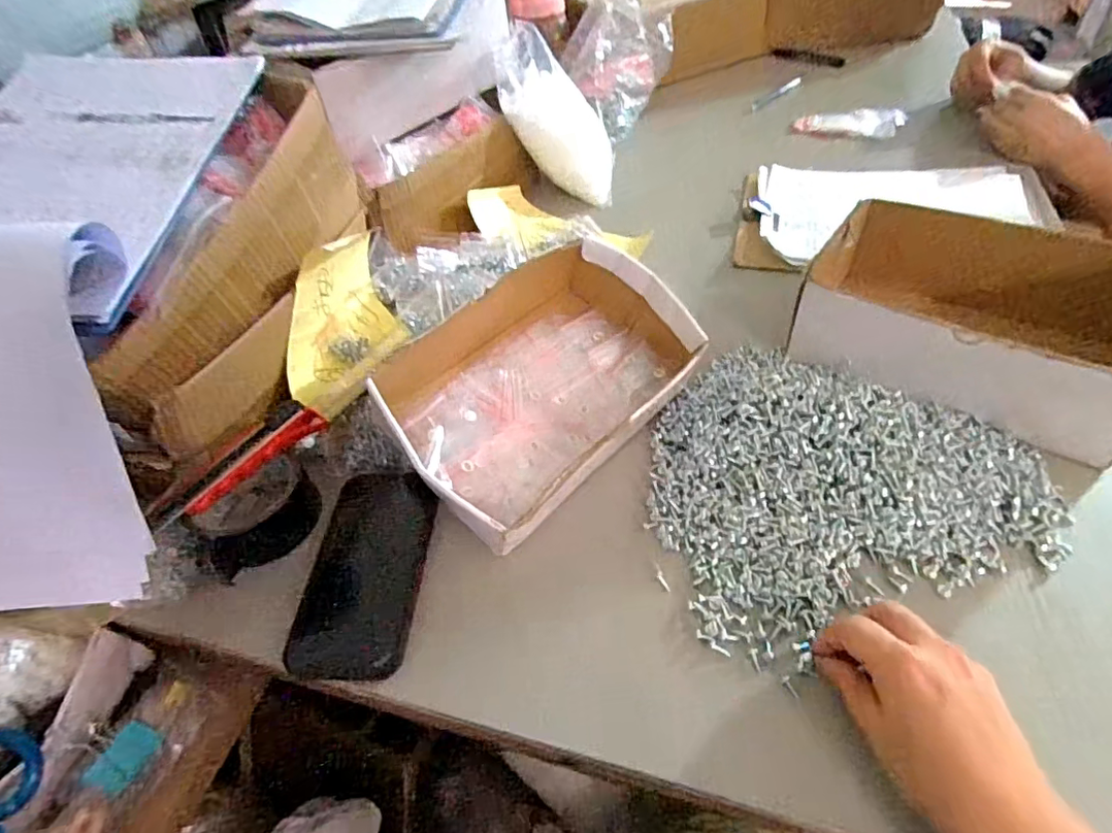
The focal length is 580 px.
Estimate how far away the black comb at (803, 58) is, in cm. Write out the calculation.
Opposite edges: (771, 51), (845, 64)
Physical span ≈ 14.1 cm
Span in pixels = √((845 - 771)² + (64 - 51)²) = 75 px
Distance = focal length × physical span / span in pixels = 580 × 14.1 / 75 = 109.0 cm
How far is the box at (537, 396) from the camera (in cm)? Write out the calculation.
Opposite edges: (422, 478), (646, 266)
Physical span ≈ 25.5 cm
Span in pixels = √((646 - 422)² + (478 - 266)²) = 308 px
Distance = focal length × physical span / span in pixels = 580 × 25.5 / 308 = 48.0 cm
